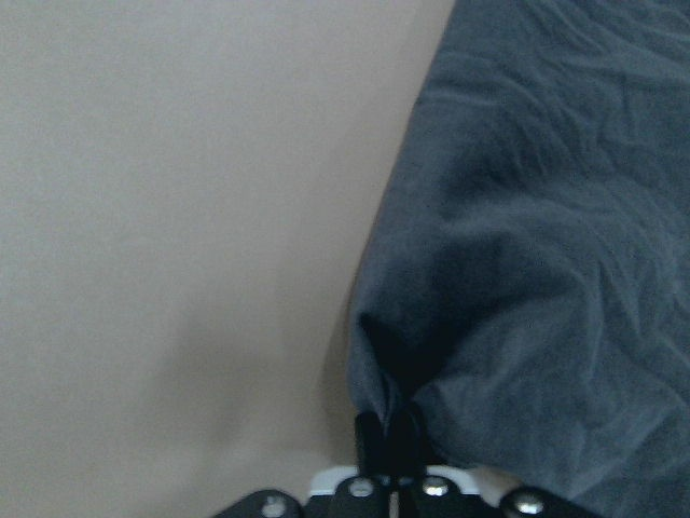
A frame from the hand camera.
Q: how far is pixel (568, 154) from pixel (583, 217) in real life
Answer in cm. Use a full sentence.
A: A string stretched from pixel (583, 217) to pixel (568, 154) would measure 2.6 cm.
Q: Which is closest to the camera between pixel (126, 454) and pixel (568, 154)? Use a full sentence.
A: Looking at pixel (126, 454) and pixel (568, 154), the camera sits closer to pixel (126, 454).
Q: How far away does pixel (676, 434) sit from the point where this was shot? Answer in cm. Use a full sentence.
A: The distance from the camera to pixel (676, 434) is 20.1 cm.
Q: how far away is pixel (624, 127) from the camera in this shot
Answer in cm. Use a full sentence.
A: The distance between the lens and pixel (624, 127) is 21.9 cm.
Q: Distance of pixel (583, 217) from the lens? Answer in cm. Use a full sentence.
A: In camera coordinates, pixel (583, 217) has a depth of 19.5 cm.
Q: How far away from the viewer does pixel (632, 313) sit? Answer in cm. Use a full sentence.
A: Seen from the camera, pixel (632, 313) lies at a depth of 19.9 cm.
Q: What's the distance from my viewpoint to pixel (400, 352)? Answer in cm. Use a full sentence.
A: The range from the camera to pixel (400, 352) is 15.8 cm.
